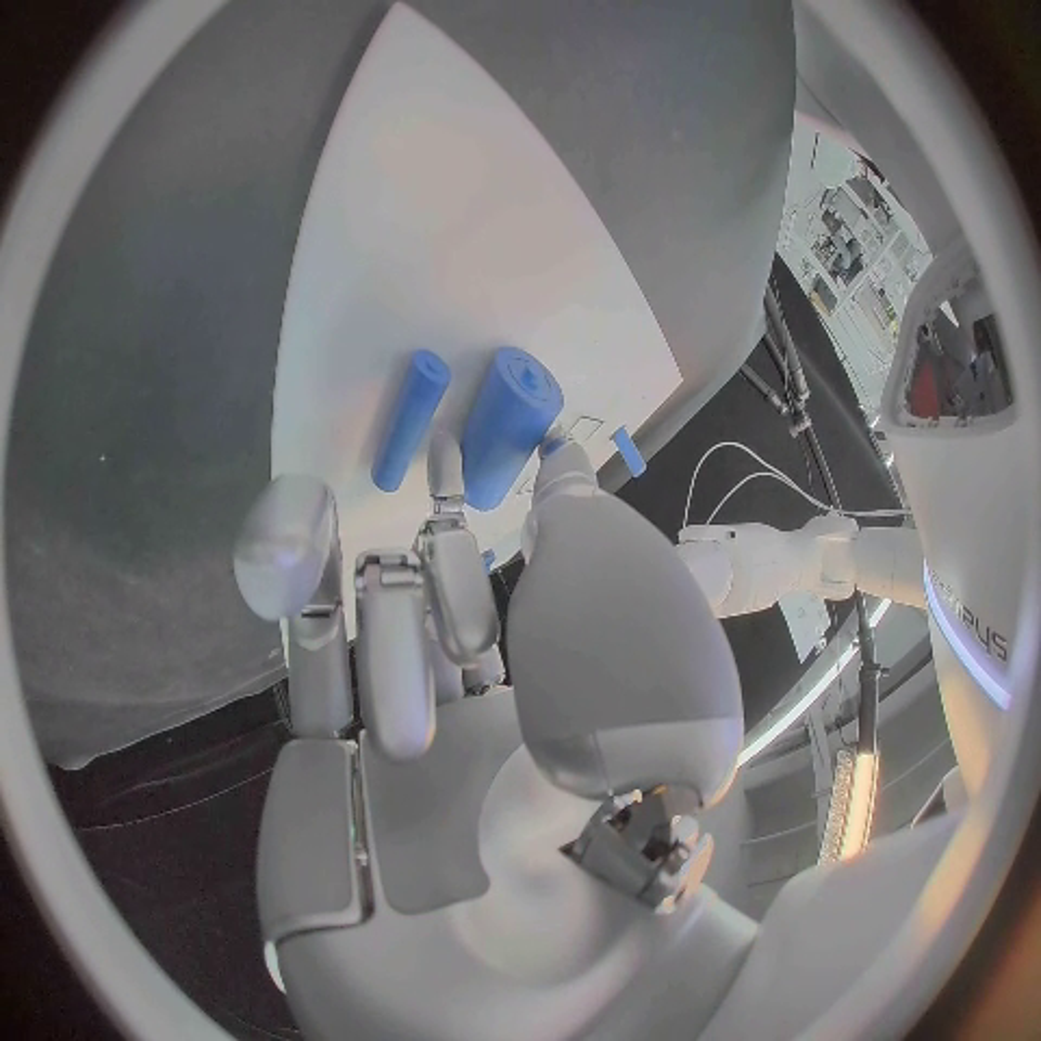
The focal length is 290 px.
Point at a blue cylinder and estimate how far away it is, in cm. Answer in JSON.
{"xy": [423, 384], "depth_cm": 9.4}
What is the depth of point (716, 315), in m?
0.204
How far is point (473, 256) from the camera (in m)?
0.078
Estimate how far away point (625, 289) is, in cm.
12.5
